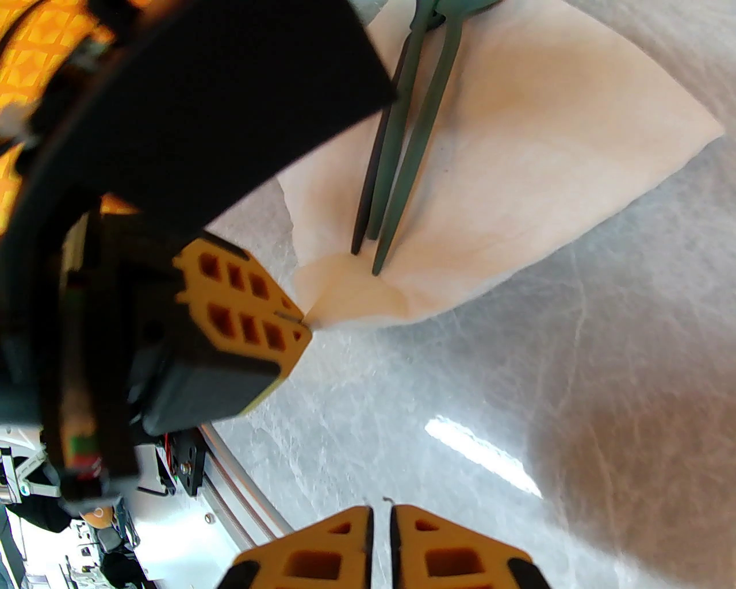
what depth is pixel [227, 357] at
A rough figure will do.
Answer:
About 10 cm.
Depth of pixel [524, 320] from the viewer? A rough figure will do.
Answer:
About 13 cm.
Need depth of pixel [597, 514] from the camera. A rough figure will do.
Answer:
About 10 cm.
Camera distance of pixel [308, 132]? A rough figure will do.
Answer:
About 5 cm.
Guess how far pixel [406, 114] is from the lens. A rough figure will do.
Answer:
About 17 cm.
Need depth of pixel [171, 532] from the camera. A rough figure will do.
Answer:
About 37 cm.
Can you tell how far pixel [227, 426] is from the camera? A rough figure will do.
Answer:
About 26 cm.
Distance from pixel [227, 426] to pixel [597, 514]? A rough figure will do.
Answer:
About 25 cm.
